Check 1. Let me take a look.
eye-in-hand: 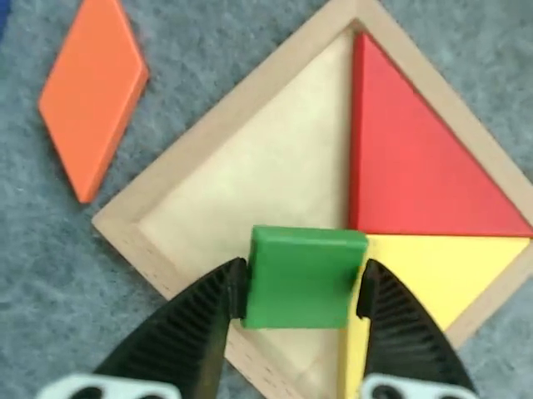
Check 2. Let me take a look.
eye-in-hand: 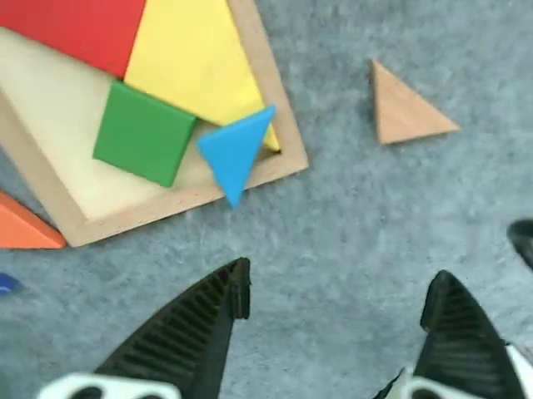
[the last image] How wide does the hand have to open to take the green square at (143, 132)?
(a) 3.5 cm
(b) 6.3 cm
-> (a) 3.5 cm
